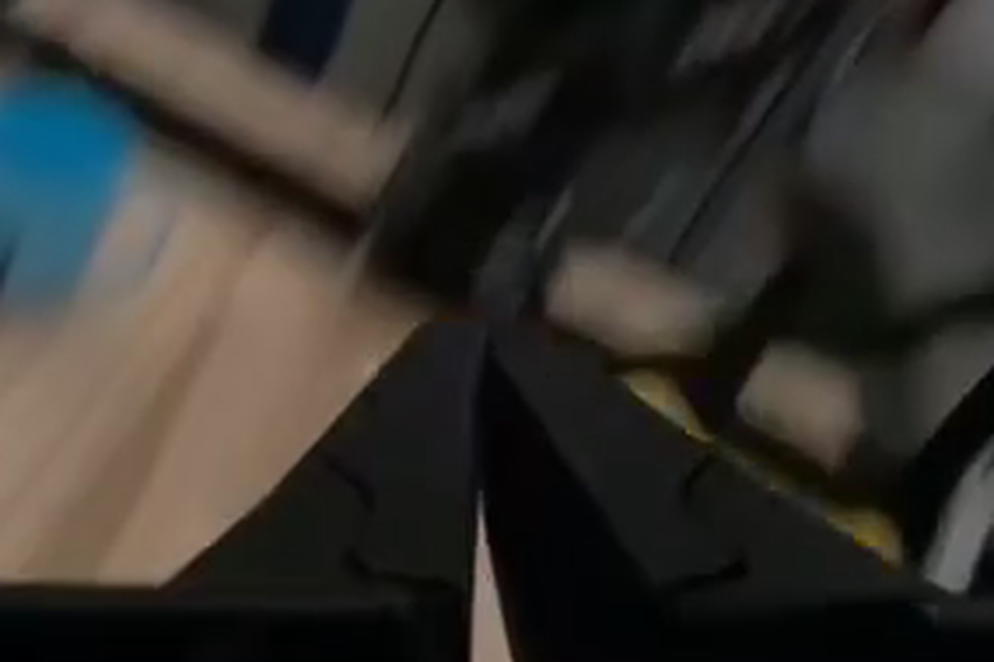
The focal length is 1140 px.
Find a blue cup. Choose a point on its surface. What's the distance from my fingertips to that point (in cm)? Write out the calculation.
Where the fingertips would meet: at (492, 379), depth ≈ 11.0 cm
Blue cup: at (47, 155), depth ≈ 58.8 cm
Forward = object depth - fingertip depth = 58.8 - 11.0 = 47.8 cm
Right of the fingertips ≈ -18.6 cm
Down from the fingertips ≈ -3.2 cm
Straight-line distance = √(forward² + right² + down²) = √(47.8² + (-18.6)² + (-3.2)²) = 51.4 cm
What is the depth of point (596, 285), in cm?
91.7
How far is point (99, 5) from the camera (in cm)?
95.2
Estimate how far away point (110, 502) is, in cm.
53.4
